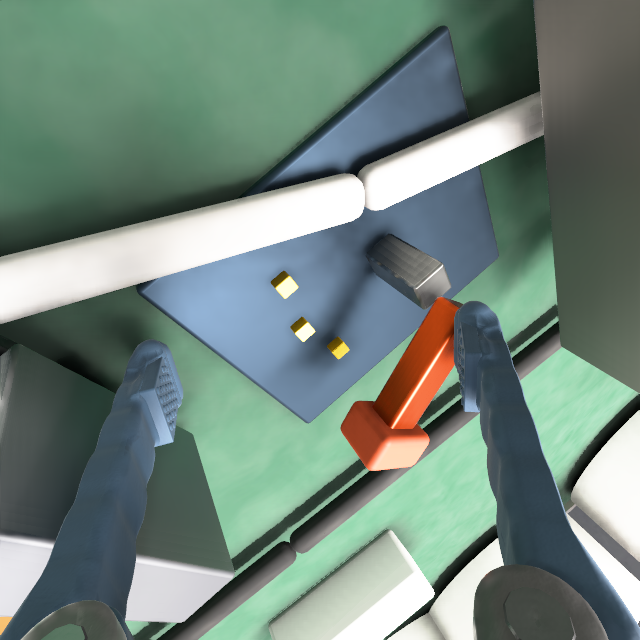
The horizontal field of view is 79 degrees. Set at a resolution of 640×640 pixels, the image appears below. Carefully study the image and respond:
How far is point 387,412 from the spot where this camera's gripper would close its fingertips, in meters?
0.05

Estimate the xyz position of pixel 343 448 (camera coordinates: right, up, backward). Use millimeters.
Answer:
(20, -111, -333)

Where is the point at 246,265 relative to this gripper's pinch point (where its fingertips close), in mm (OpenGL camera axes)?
(-33, 41, -15)

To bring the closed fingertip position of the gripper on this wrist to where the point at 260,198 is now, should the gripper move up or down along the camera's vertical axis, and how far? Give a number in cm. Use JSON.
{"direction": "up", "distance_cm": 6.5}

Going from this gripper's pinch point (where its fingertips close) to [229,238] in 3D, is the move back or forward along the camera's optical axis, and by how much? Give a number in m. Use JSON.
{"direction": "back", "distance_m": 0.020}

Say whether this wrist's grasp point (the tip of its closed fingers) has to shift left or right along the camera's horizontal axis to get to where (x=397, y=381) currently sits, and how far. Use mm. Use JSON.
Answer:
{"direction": "right", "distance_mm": 42}

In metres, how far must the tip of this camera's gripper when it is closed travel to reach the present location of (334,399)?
0.11

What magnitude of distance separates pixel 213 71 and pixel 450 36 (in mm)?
113

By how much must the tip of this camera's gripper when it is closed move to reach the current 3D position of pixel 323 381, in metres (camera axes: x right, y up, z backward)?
(0.006, -0.028, -0.087)

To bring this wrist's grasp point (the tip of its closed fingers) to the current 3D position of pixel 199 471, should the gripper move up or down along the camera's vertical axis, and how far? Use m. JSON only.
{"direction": "down", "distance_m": 0.062}

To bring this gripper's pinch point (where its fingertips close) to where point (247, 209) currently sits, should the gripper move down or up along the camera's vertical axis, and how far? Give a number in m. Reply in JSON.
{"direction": "up", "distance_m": 0.059}

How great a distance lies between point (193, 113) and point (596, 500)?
0.91 meters

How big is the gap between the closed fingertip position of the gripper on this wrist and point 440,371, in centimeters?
6.3

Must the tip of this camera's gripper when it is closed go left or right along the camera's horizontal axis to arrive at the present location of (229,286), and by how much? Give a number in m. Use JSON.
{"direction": "left", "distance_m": 0.042}

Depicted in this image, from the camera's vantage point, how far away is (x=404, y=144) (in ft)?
0.65

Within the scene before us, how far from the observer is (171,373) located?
169mm

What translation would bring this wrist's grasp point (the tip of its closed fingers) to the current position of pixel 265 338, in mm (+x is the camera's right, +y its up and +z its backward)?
(-28, 4, -44)

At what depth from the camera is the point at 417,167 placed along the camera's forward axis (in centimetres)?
18.2

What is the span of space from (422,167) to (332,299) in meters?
0.09

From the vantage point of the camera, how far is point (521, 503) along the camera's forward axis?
0.08m
